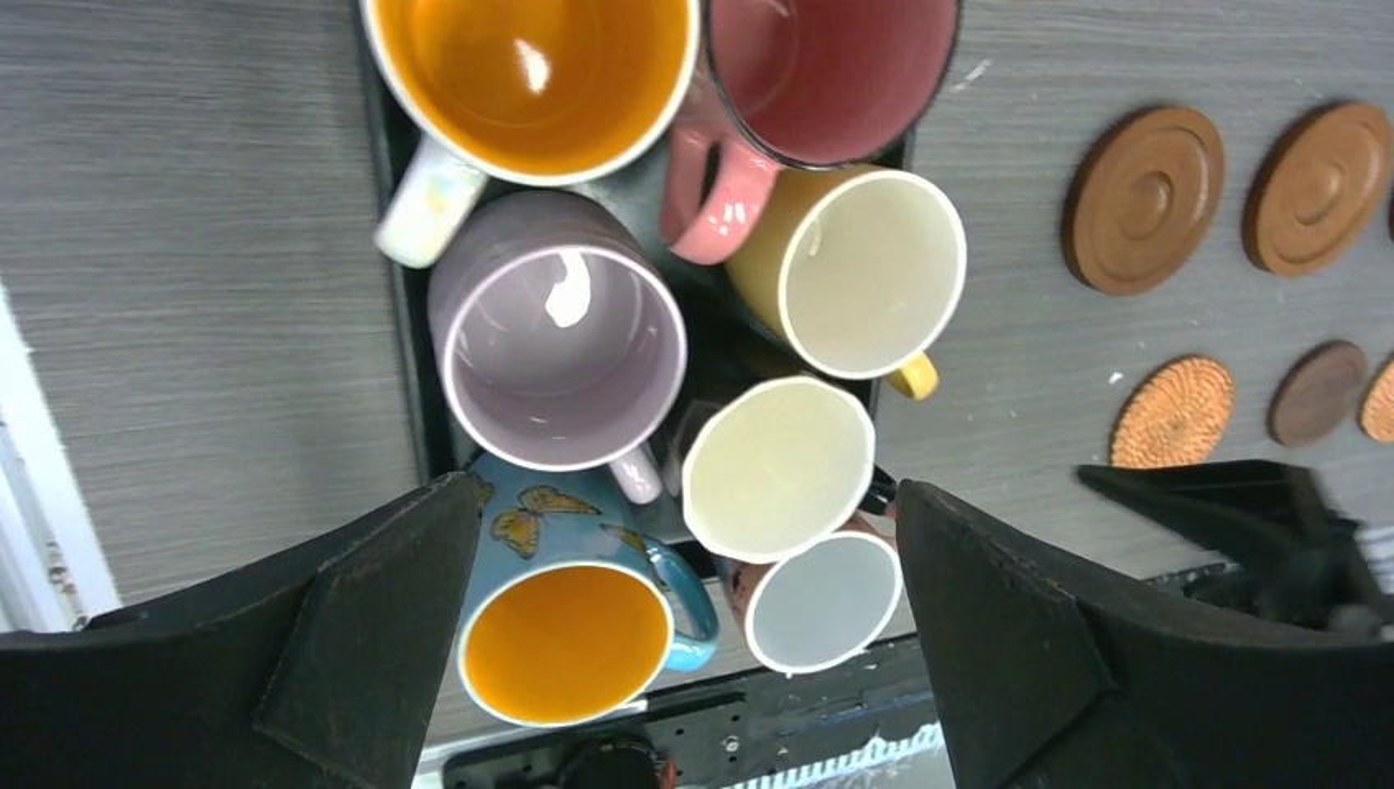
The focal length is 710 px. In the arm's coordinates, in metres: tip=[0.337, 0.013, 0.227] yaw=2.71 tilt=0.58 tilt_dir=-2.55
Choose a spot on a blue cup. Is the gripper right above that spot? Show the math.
Blue cup: pixel (567, 641)
Spot straight below the gripper: (550, 280)
Offset right in the picture ≈ -0.014 m, ignoring height (the point only appears right of the landing spot because of the viewpoint)
Offset up in the picture ≈ -0.146 m
Picture right, in the arm's axes = (cos(yaw), sin(yaw)) = (cos(2.71), sin(2.71)) = (-0.908, 0.418)
Picture up, in the arm's axes = (-sin(yaw), cos(yaw)) = (-0.418, -0.908)
Move = offset right · picture right + offset up · picture up = -0.014 · (-0.908, 0.418) + (-0.146) · (-0.418, -0.908) = (0.074, 0.127) m
Target = tip + move = (0.337, 0.013) + (0.074, 0.127) = (0.411, 0.140) m
Length of the move = √(0.074² + 0.127²) = 0.147 m
Lined up (within 0.02 m)? 0.147 ≥ 0.02, so no
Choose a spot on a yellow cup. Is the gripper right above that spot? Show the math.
Yellow cup: pixel (849, 267)
Spot straight below the gripper: (550, 280)
Offset right in the picture ≈ 0.124 m
Offset up in the picture ≈ 0.009 m
Picture right, in the arm's axes = (cos(yaw), sin(yaw)) = (cos(2.71), sin(2.71)) = (-0.908, 0.418)
Picture up, in the arm's axes = (-sin(yaw), cos(yaw)) = (-0.418, -0.908)
Move = offset right · picture right + offset up · picture up = 0.124 · (-0.908, 0.418) + 0.009 · (-0.418, -0.908) = (-0.116, 0.044) m
Target = tip + move = (0.337, 0.013) + (-0.116, 0.044) = (0.221, 0.057) m
Length of the move = √((-0.116)² + 0.044²) = 0.124 m
Lined up (within 0.02 m)? 0.124 ≥ 0.02, so no
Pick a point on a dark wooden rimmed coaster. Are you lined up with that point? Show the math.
Dark wooden rimmed coaster: pixel (1149, 179)
Spot straight below the gripper: (550, 280)
Offset right in the picture ≈ 0.350 m
Offset up in the picture ≈ 0.036 m
Picture right, in the arm's axes = (cos(yaw), sin(yaw)) = (cos(2.71), sin(2.71)) = (-0.908, 0.418)
Picture up, in the arm's axes = (-sin(yaw), cos(yaw)) = (-0.418, -0.908)
Move = offset right · picture right + offset up · picture up = 0.350 · (-0.908, 0.418) + 0.036 · (-0.418, -0.908) = (-0.333, 0.114) m
Target = tip + move = (0.337, 0.013) + (-0.333, 0.114) = (0.004, 0.127) m
Length of the move = √((-0.333)² + 0.114²) = 0.352 m
Lined up (within 0.02 m)? 0.352 ≥ 0.02, so no
